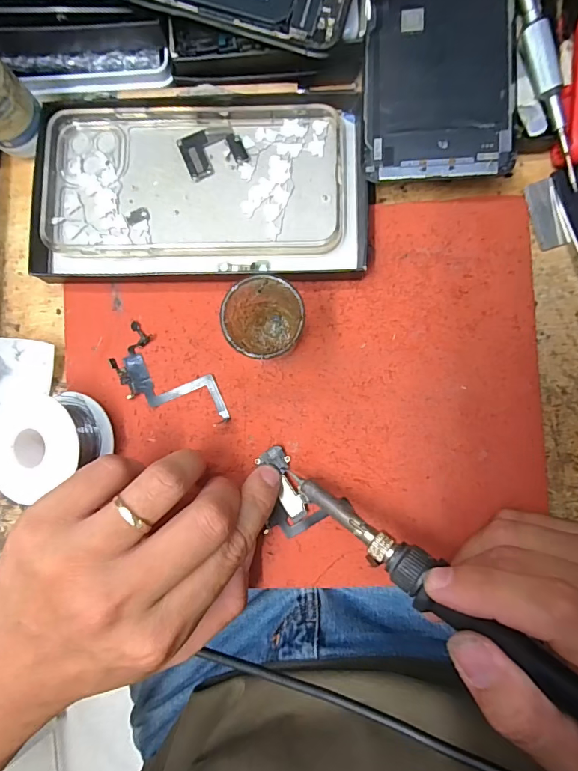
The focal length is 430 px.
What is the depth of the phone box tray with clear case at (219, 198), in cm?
23.0
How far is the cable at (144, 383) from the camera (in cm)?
23.4
